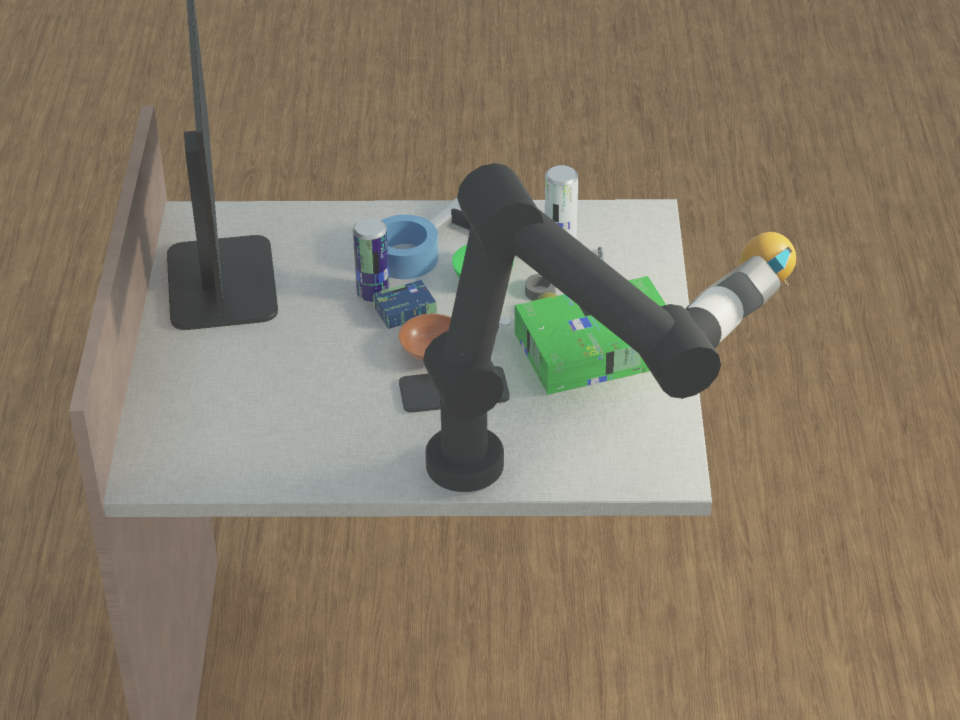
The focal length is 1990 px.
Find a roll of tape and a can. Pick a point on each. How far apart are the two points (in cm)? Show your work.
Roll of tape: pixel (413, 235), depth ≈ 327.0 cm
Can: pixel (562, 197), depth ≈ 320.0 cm
Offset across the image ≈ 24.8 cm
Depth offset = 327.0 - 320.0 = 7.0 cm
Straight-line distance = √(offset across the image² + depth offset²) = √(24.8² + 7.0²) = 25.8 cm
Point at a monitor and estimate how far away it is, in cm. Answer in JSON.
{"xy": [236, 253], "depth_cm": 325.4}
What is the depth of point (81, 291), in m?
4.640
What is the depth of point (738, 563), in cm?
397.0
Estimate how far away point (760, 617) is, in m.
3.862
